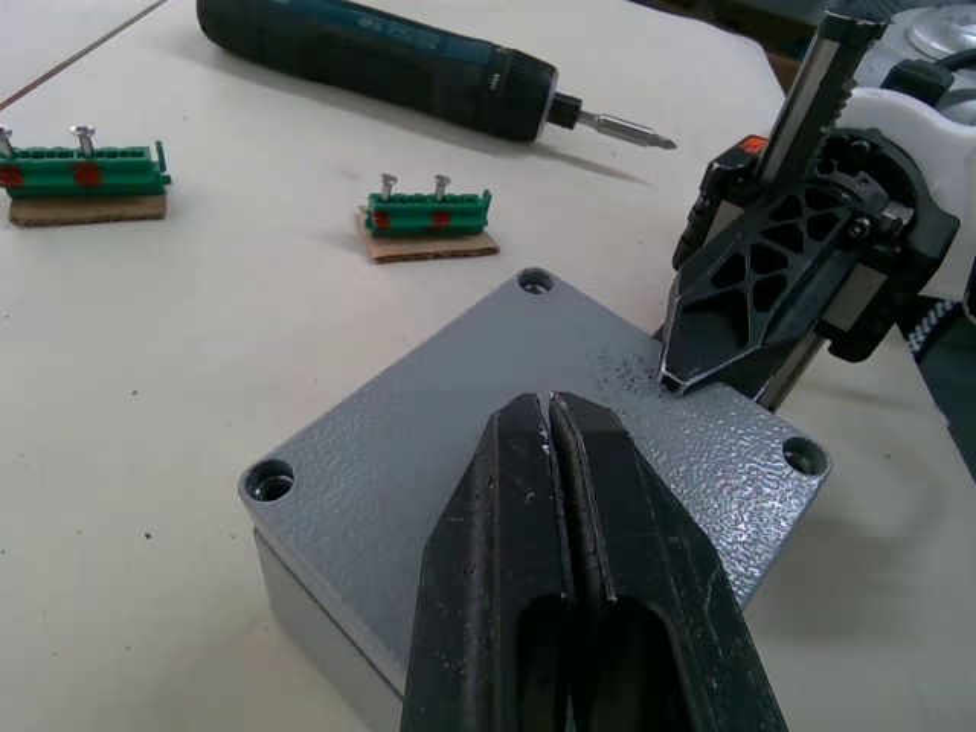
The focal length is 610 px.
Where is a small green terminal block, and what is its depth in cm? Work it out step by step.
Position in the image: (401, 214)
Edges: (366, 216), (486, 212)
Apparent size = sqrt((486 - 366)**2 + (216 - 212)**2) = 120 px
Actual size ~ 4.6 cm
Distance = focal length * actual size / apparent size = 610 * 4.6 / 120 = 23.4 cm
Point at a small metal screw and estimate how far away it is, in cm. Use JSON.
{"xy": [80, 130], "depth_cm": 18.3}
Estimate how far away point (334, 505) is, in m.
0.09
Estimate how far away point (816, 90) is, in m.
0.14
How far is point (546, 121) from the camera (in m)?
0.29
